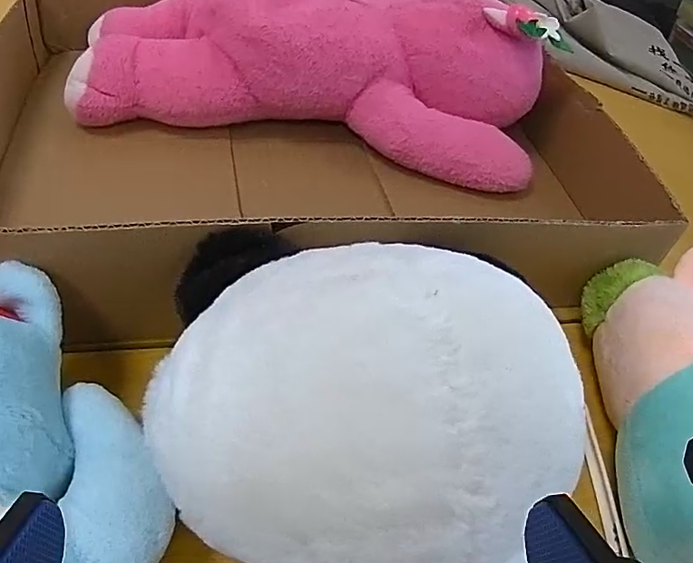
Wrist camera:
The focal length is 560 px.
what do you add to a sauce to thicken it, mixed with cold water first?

cornstarch

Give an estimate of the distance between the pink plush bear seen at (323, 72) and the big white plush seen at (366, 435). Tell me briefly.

28.9 cm

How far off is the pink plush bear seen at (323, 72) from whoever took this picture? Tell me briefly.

36.9 cm.

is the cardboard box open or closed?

open

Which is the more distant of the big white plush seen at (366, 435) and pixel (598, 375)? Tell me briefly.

It's pixel (598, 375).

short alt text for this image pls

Plush toys in and around a cardboard box

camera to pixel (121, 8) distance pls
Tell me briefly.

I'd say 40.6 cm.

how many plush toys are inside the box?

one

